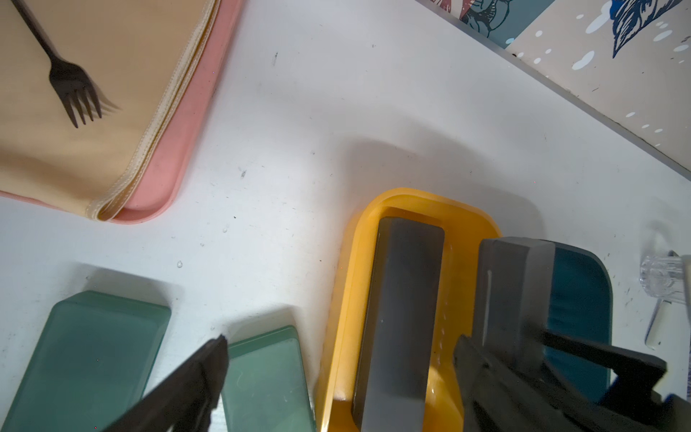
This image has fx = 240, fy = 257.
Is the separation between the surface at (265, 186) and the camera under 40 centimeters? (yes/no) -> Yes
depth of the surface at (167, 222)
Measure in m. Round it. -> 0.21 meters
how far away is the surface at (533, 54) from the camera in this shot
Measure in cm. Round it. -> 37 centimeters
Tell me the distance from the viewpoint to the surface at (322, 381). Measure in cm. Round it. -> 22 centimeters
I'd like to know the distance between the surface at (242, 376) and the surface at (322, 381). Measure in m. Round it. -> 0.07 meters
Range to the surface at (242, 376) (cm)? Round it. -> 20 centimeters
